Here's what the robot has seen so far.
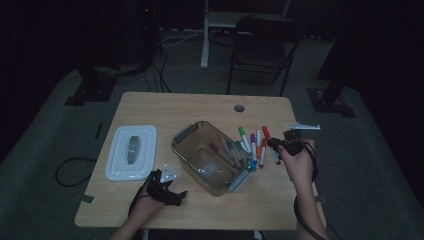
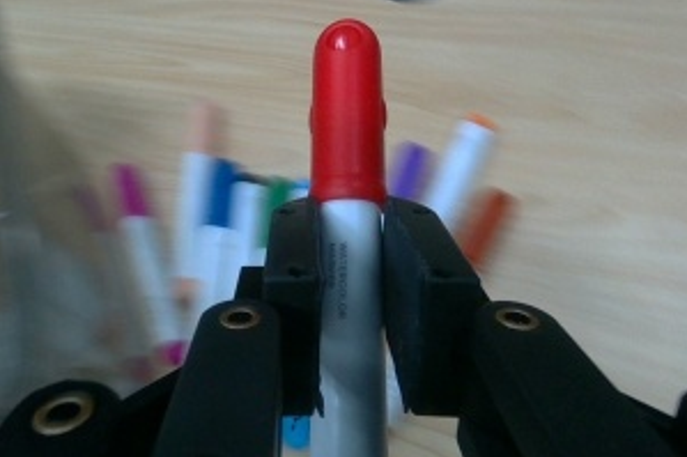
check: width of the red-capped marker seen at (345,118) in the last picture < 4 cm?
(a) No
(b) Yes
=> b
